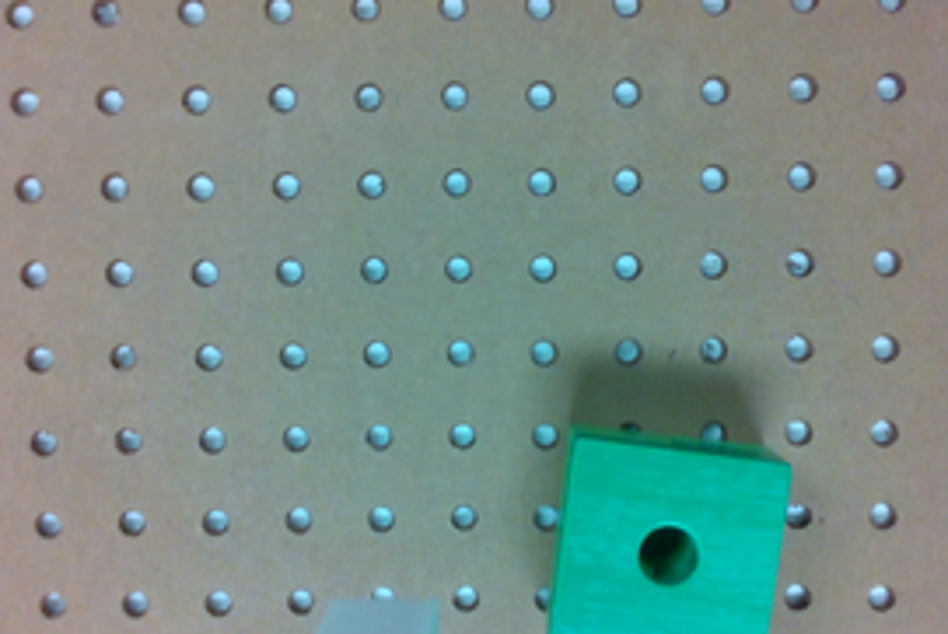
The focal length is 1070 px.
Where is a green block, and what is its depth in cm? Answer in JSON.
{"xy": [669, 523], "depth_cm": 29.4}
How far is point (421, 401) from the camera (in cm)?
32.3
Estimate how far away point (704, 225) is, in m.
0.32
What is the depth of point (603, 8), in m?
0.31
